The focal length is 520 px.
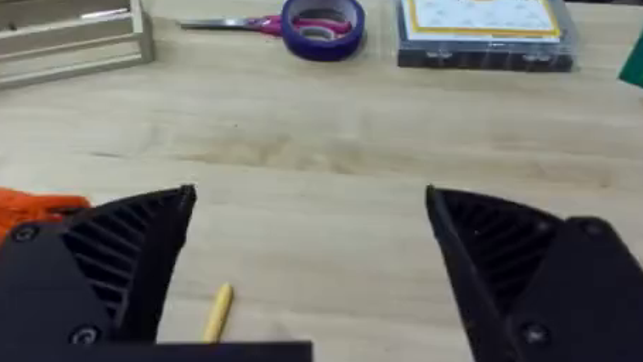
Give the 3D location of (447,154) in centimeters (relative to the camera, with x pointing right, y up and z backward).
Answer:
(11.8, 2.5, -49.0)

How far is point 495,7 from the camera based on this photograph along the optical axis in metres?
0.581

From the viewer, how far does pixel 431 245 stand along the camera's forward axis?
16.91 inches

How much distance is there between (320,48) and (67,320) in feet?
1.585

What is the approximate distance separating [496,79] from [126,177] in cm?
39.3

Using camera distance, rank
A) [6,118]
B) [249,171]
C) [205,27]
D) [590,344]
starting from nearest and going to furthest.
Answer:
[590,344], [249,171], [6,118], [205,27]

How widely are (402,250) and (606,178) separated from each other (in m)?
0.206

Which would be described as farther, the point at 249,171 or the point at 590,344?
the point at 249,171

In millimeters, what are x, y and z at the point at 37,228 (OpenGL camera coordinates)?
(-78, -13, -141)

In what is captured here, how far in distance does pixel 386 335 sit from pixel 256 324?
0.311 ft

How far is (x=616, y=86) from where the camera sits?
552 millimetres

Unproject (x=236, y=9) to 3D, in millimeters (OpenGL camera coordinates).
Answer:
(-108, 219, -644)

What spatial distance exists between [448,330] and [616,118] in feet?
0.978

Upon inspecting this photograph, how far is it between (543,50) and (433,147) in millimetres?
172

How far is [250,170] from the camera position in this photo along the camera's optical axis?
47.5cm

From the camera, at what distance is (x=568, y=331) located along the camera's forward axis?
0.362 feet

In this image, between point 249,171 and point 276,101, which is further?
point 276,101

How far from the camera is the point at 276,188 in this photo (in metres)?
0.463

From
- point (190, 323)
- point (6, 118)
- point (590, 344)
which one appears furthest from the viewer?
point (6, 118)

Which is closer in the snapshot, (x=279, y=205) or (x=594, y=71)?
(x=279, y=205)

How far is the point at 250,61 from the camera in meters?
0.576

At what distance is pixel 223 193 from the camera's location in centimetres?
46.0

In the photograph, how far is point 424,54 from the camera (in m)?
0.552
